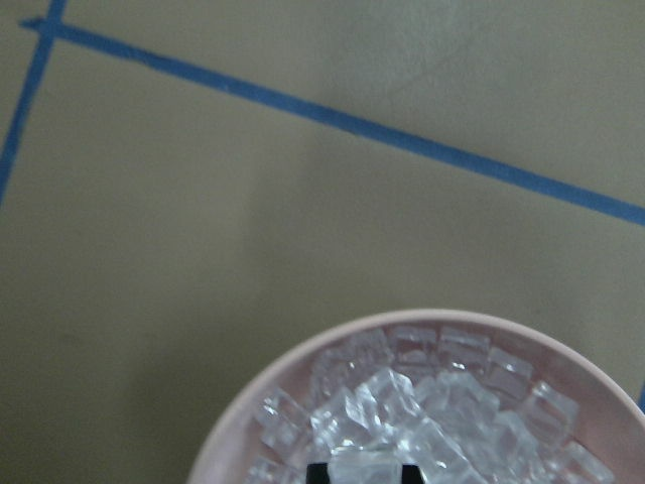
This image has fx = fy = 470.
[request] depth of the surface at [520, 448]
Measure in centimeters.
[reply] 21.9cm
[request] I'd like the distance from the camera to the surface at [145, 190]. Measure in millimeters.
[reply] 281mm
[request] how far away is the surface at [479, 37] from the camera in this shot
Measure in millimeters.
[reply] 277mm
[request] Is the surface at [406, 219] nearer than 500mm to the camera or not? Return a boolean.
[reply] true
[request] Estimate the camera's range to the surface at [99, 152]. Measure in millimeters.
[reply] 282mm
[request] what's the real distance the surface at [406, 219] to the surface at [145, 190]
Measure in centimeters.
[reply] 15.8cm
